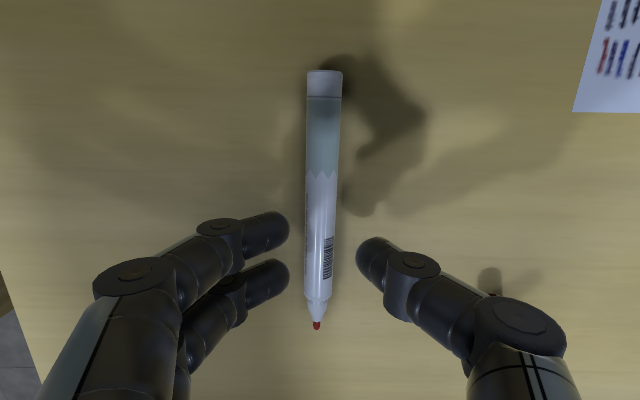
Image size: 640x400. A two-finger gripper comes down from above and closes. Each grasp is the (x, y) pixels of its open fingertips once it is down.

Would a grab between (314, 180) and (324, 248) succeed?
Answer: No

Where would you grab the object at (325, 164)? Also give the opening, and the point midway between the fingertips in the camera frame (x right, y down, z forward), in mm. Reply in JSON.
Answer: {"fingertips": [[282, 214], [355, 216]], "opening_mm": 37, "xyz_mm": [0, 8, 145]}

